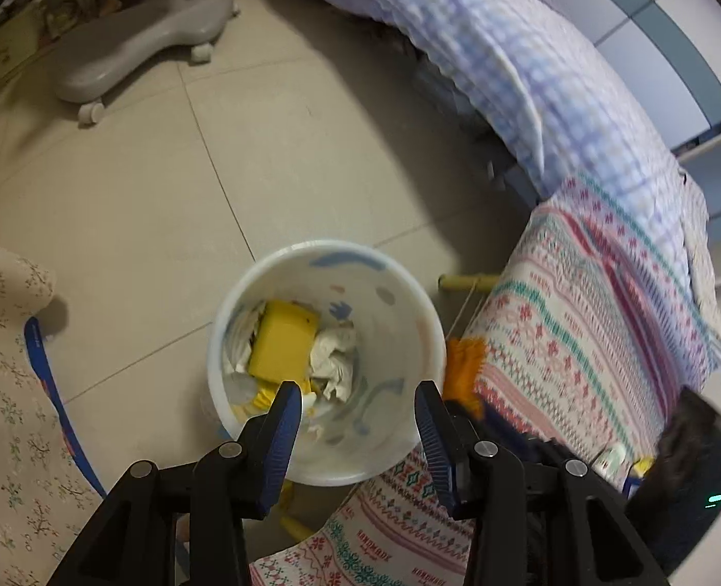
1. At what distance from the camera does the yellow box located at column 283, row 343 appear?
Looks like 33.3 cm.
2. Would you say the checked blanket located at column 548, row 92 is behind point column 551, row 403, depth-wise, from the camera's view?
Yes.
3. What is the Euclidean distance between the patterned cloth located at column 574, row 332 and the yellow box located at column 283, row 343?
My estimate is 32.9 cm.
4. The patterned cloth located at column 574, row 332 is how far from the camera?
Roughly 30.5 cm from the viewpoint.
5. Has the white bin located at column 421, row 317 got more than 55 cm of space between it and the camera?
No.
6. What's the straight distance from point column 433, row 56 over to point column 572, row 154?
They're about 34.3 cm apart.
